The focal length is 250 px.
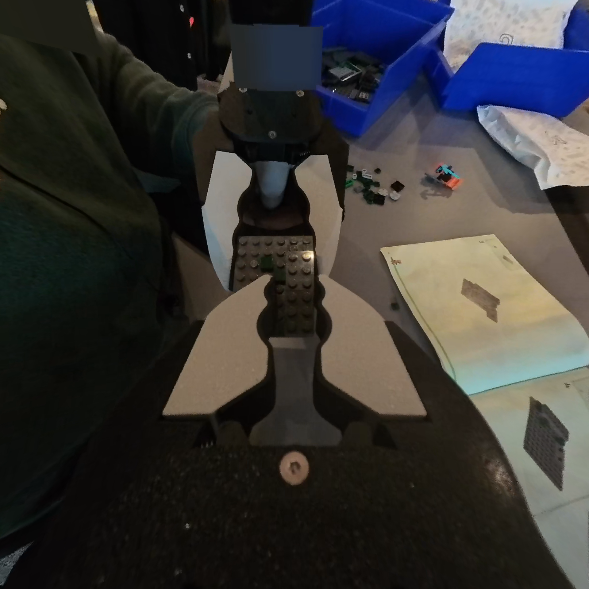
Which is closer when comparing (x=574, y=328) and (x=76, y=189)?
(x=76, y=189)

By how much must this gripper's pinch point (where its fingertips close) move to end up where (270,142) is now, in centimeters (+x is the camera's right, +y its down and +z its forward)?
(-1.7, -9.5, 2.4)

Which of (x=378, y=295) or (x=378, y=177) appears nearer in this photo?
(x=378, y=295)

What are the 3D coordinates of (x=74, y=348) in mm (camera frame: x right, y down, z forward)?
(-149, 37, 168)

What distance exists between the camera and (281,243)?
0.15 m

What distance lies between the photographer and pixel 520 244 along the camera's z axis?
1.150 ft

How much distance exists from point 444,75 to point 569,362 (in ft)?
1.67

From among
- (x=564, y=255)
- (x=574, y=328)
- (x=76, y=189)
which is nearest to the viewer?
(x=76, y=189)

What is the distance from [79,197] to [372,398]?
22.6 cm

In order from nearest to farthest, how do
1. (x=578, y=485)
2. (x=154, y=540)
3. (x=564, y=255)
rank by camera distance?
(x=154, y=540) → (x=578, y=485) → (x=564, y=255)

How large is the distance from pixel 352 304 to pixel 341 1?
694 millimetres

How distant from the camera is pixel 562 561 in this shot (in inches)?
7.94

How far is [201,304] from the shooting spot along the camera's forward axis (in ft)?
0.91

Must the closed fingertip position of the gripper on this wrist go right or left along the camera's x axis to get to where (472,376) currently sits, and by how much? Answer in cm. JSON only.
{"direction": "right", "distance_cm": 17.7}

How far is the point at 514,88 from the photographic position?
1.475ft

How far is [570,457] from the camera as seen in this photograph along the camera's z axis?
23.5cm

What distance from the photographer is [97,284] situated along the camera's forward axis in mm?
178

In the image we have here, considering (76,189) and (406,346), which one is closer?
(406,346)

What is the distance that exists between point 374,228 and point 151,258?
0.903 ft

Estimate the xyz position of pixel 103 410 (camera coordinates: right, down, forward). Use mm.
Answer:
(-145, 88, 187)

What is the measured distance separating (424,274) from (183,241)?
30.6 cm

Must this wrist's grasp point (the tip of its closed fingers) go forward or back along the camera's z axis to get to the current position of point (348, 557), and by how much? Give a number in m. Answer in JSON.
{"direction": "back", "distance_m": 0.105}

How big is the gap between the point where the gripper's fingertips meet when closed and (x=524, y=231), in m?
0.41

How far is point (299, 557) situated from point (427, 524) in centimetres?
2.2

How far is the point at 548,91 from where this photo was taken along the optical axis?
17.89 inches

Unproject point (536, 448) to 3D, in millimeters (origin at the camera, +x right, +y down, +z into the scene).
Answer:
(230, 147, 235)

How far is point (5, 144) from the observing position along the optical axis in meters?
0.14
